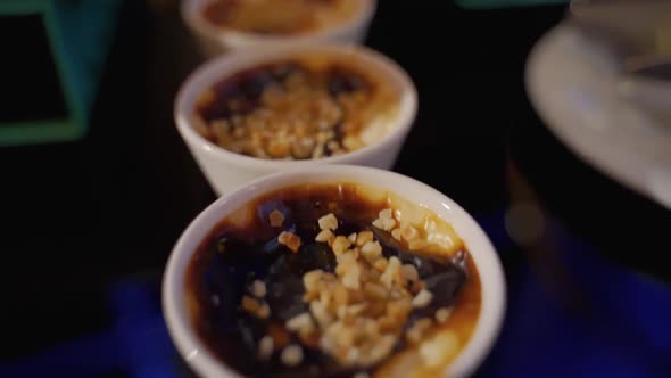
Question: Can you tell how far the small white ramekin @ (255, 167) is from the camera? Round it.
Answer: 39 centimetres

Question: What distance separates the rice pudding dessert @ (297, 108) from the camera? Round it.
Answer: 44 centimetres

